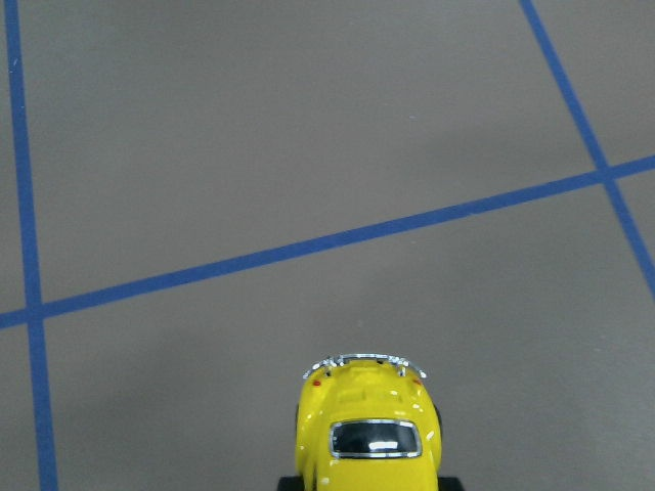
camera range to the spot at pixel (566, 372): 29.9cm.
camera range to the spot at pixel (140, 132): 34.4cm.
camera range to the spot at pixel (396, 135): 34.6cm.
camera range to the spot at pixel (242, 377): 29.5cm.
camera range to the spot at pixel (627, 109): 35.5cm.
camera range to the spot at pixel (609, 390): 29.6cm.
